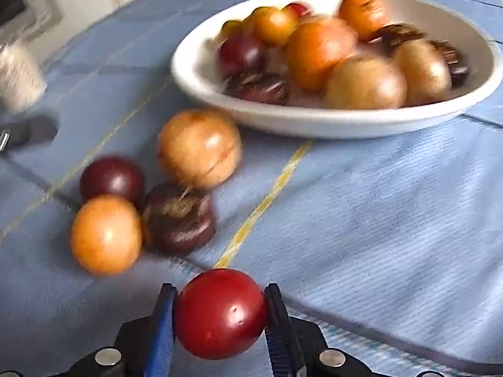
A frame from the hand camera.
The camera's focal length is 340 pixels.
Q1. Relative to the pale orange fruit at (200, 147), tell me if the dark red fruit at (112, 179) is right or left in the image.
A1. left

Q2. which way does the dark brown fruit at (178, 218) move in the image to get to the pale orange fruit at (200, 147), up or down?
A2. up

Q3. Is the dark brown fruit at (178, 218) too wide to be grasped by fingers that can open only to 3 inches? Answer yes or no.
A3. no

